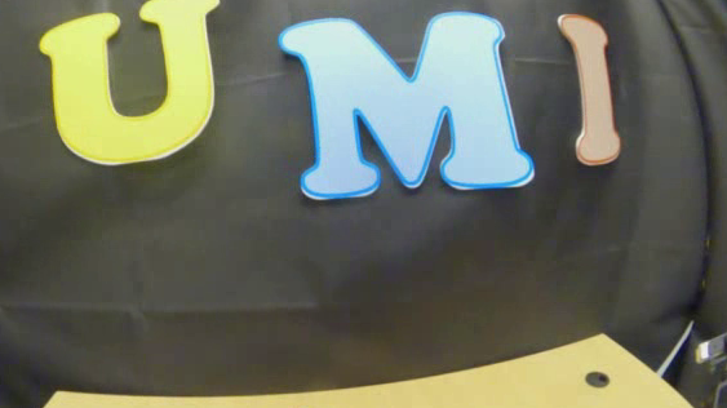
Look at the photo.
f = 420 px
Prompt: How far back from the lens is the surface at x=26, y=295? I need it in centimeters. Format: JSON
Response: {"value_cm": 57.3}

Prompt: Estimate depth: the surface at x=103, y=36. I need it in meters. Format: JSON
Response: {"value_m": 0.584}

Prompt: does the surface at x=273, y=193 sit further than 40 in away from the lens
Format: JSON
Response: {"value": false}

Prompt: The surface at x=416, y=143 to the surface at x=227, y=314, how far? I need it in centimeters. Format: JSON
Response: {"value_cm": 44.7}

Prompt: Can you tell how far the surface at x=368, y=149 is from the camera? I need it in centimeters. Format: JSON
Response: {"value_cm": 66.2}

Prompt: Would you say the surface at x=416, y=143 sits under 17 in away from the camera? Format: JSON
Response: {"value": false}

